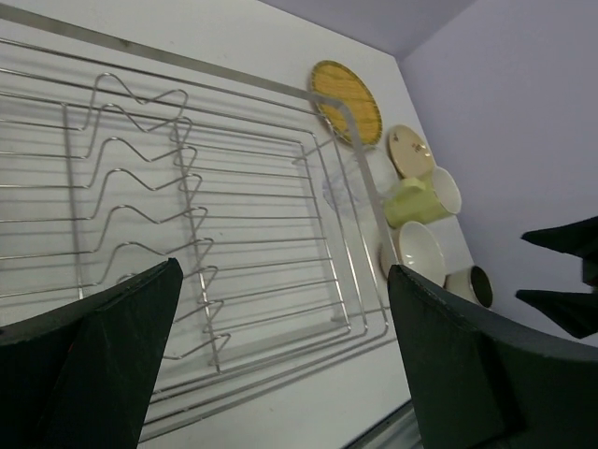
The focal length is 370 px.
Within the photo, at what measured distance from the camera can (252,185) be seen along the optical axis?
0.487 metres

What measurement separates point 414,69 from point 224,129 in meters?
0.651

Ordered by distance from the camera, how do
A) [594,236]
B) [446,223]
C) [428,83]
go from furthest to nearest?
1. [428,83]
2. [446,223]
3. [594,236]

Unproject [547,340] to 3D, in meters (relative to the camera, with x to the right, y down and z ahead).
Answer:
(0.052, 0.023, 0.075)

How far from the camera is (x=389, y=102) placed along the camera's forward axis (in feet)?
2.660

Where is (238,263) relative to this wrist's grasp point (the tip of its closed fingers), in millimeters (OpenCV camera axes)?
(-64, 26, 286)

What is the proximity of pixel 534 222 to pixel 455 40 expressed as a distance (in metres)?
0.451

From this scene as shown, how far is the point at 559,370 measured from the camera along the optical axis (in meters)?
0.052

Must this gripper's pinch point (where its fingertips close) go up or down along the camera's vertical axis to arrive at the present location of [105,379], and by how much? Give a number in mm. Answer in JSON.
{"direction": "down", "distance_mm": 21}

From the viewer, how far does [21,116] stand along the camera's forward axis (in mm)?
340

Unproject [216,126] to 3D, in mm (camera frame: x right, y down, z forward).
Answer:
(-107, -131, 479)

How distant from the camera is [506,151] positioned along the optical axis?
0.783m

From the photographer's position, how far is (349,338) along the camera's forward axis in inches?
19.95

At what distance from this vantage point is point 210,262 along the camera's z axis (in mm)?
413

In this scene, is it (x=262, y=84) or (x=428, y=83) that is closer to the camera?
(x=262, y=84)

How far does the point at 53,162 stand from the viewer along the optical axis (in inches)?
13.58

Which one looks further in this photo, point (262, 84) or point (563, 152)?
point (563, 152)

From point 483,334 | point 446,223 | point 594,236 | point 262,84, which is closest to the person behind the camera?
point 483,334

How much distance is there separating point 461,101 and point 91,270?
0.837m

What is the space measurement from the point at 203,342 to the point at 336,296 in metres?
0.209

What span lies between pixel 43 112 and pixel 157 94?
0.127m

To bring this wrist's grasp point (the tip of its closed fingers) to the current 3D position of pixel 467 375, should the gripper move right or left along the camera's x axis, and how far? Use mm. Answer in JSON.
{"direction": "right", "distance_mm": 43}

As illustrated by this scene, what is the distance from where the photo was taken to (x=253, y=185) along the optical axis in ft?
1.603

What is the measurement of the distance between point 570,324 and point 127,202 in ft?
1.670

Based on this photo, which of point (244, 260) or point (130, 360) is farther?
point (244, 260)

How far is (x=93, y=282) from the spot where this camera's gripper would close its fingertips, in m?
0.260

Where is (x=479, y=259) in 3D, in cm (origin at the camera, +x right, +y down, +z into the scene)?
(42.3, 7.6, 84.5)
